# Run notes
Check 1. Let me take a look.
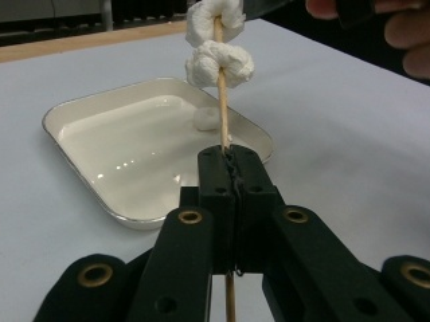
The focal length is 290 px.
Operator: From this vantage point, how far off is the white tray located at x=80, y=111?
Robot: Depth: 25.5 centimetres.
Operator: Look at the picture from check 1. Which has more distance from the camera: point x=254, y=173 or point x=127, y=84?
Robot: point x=127, y=84
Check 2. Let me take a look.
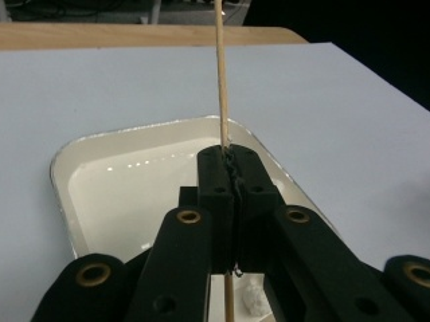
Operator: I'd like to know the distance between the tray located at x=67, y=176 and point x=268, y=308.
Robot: Best guess: 14.0 centimetres.
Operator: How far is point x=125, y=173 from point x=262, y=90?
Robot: Estimated: 19.7 centimetres.
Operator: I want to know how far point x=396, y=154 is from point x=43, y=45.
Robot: That's roughly 39.7 centimetres.
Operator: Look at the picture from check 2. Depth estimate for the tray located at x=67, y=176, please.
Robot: 17.8 centimetres, roughly.
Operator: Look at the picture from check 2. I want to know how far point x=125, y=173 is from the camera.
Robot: About 19.7 centimetres.
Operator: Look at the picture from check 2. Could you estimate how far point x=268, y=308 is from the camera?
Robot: Approximately 15.5 centimetres.
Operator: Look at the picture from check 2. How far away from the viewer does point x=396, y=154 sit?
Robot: 32.0 centimetres.
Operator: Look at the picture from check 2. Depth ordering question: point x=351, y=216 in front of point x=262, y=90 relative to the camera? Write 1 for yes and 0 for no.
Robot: 1
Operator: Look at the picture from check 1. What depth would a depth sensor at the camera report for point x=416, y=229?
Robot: 22.7 centimetres.
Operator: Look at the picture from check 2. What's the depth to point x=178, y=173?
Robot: Around 21.1 centimetres.
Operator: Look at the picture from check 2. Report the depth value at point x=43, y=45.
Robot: I'd estimate 30.4 centimetres.
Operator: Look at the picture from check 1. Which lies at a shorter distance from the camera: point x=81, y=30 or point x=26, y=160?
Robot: Should be point x=26, y=160.
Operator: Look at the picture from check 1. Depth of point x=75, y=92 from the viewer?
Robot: Estimated at 29.3 centimetres.
